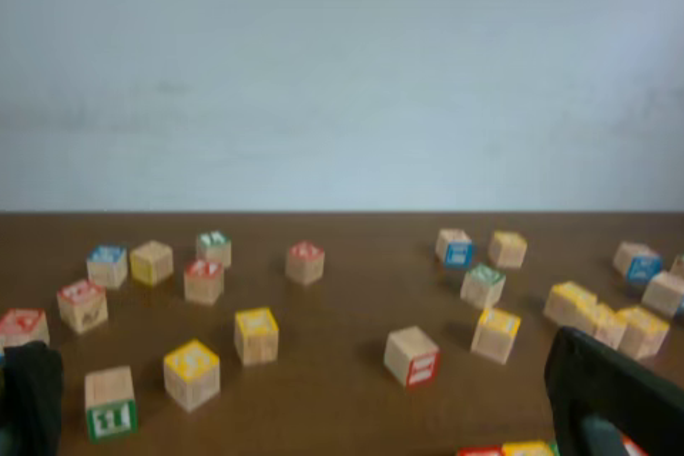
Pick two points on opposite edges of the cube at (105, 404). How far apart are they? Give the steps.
True size: about 3.0 cm
Opposite edges: (86, 407), (134, 400)
Apparent size = sqrt((134 - 86)^2 + (407 - 400)^2) = 49 px
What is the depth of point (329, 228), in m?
0.623
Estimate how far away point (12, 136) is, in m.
0.580
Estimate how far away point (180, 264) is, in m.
0.521
